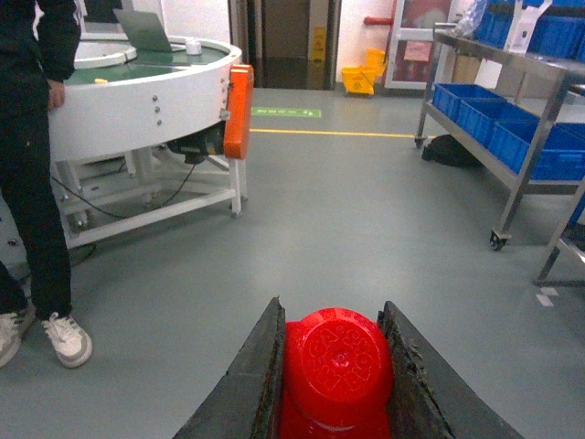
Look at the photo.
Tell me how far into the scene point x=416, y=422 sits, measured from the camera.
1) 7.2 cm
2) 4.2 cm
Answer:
1
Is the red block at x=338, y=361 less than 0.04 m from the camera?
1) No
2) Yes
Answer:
1
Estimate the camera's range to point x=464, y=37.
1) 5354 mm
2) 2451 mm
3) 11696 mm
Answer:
2
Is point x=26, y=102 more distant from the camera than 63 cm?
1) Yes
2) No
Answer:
1
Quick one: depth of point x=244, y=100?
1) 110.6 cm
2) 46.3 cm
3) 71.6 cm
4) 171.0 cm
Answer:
4
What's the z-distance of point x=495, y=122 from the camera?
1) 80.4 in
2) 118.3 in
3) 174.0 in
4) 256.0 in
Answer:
1
